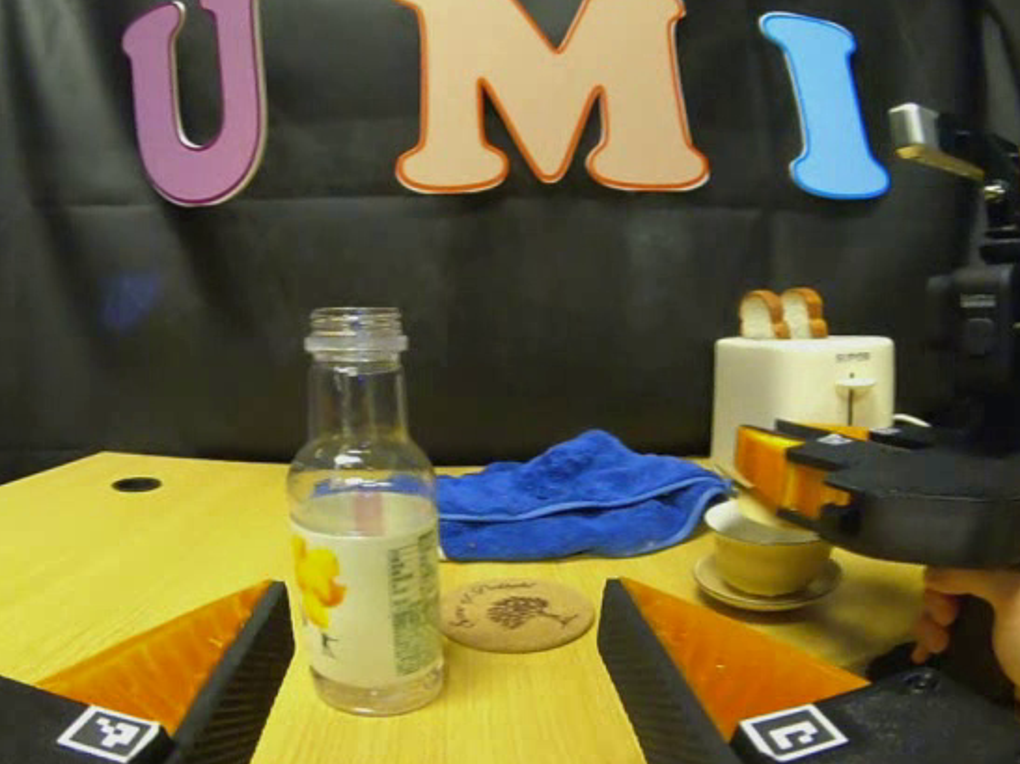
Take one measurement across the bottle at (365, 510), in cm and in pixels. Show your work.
Physical span: about 5.6 cm
Edges: (290, 514), (435, 507)
Apparent span = sqrt((435 - 290)^2 + (514 - 507)^2) = 145 px
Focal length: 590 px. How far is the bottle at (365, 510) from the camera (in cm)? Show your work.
Depth = focal length * physical span / apparent span = 590 * 5.6 / 145 = 22.8 cm
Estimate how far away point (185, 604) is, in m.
0.327
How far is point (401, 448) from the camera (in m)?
0.229
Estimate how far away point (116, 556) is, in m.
0.395
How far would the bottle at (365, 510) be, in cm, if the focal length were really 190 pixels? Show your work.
Depth = focal length * physical span / apparent span = 190 * 5.6 / 145 = 7.3 cm
